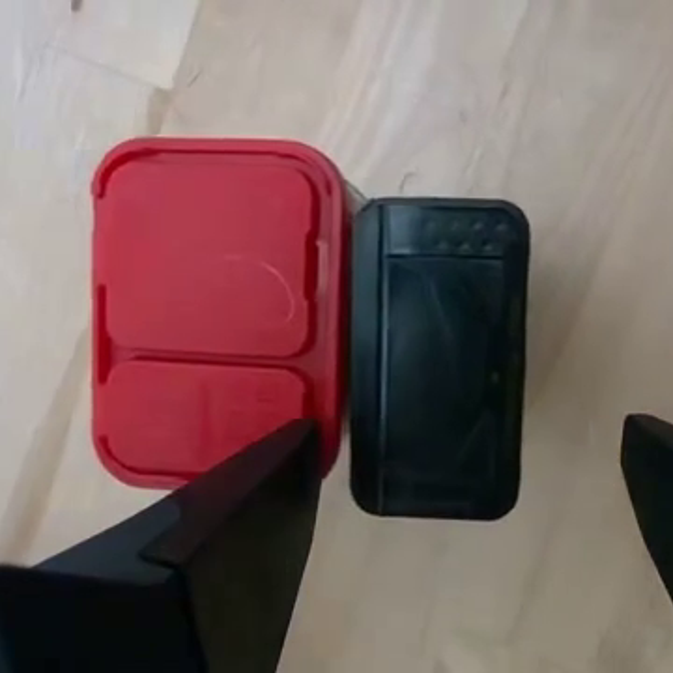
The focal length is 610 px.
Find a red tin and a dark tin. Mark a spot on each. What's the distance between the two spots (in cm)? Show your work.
Red tin: pixel (214, 309), depth ≈ 10.5 cm
Dark tin: pixel (440, 356), depth ≈ 10.3 cm
Difference across the image ≈ 4.0 cm
Depth difference = 10.5 − 10.3 = 0.2 cm
Distance = √(difference across the image² + depth difference²) = √(4.0² + 0.2²) = 4.0 cm
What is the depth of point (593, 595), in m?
0.191
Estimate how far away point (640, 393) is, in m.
0.183
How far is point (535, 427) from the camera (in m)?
0.187
